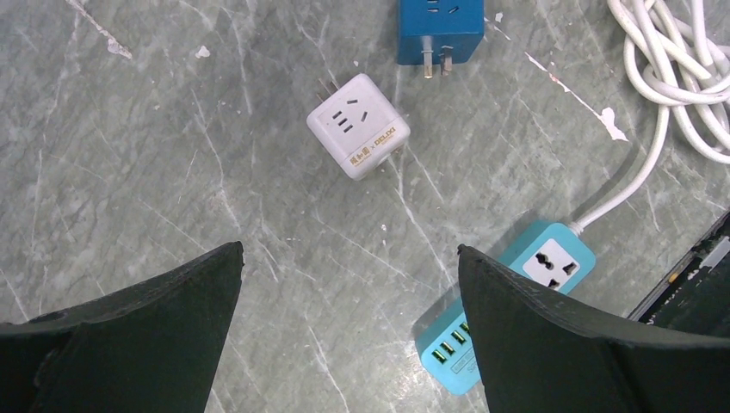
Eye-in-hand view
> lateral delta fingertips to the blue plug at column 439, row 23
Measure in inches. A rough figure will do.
right by 2 inches
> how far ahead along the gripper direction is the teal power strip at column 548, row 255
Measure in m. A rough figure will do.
0.08 meters
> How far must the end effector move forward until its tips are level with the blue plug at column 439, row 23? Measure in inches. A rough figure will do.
7 inches
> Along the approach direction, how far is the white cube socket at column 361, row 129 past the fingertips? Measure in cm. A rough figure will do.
13 centimeters
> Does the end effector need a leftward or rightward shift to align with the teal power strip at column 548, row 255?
right
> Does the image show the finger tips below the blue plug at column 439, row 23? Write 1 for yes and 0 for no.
1
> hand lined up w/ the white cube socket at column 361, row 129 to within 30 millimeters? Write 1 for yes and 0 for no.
0
